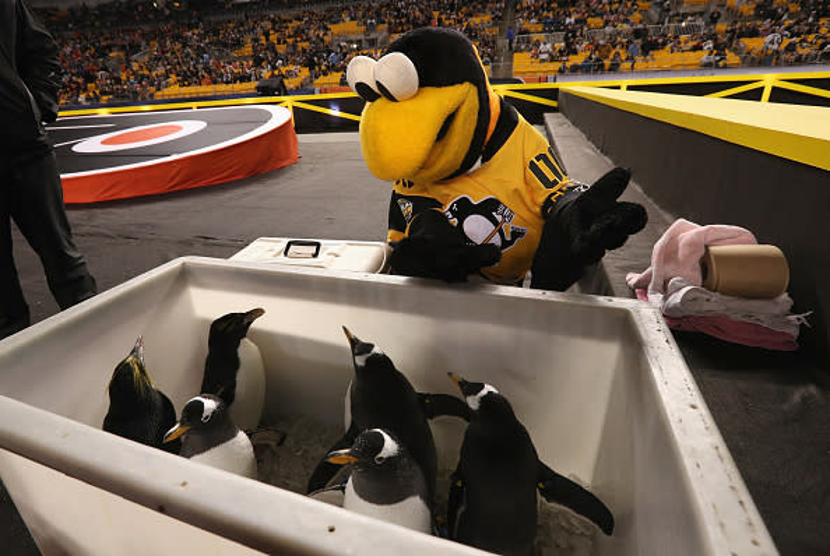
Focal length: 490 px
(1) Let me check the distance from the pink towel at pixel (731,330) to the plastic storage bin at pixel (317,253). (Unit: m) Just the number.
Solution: 1.37
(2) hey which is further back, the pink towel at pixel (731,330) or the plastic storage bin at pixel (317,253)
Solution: plastic storage bin
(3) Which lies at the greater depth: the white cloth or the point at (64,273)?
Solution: point at (64,273)
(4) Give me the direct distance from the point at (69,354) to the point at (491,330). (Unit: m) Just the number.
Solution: 0.86
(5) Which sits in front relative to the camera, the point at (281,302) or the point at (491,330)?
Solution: point at (491,330)
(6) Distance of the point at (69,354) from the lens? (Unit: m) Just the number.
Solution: 1.00
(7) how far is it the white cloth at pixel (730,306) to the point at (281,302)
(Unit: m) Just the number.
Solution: 1.24
